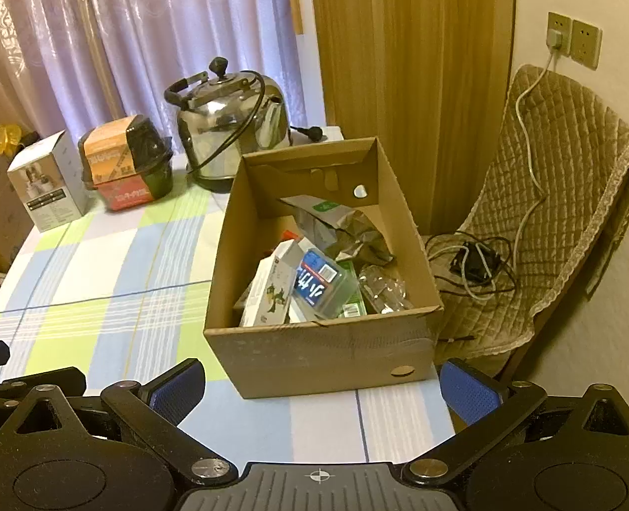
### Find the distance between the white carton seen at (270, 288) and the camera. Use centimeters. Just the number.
39.9

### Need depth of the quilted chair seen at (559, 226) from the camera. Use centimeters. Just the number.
63.9

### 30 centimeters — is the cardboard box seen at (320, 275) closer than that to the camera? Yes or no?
No

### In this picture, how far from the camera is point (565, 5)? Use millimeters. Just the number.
512

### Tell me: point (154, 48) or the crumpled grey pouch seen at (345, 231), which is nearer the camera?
crumpled grey pouch seen at (345, 231)

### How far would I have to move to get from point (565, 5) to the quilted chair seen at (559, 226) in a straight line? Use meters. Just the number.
0.488

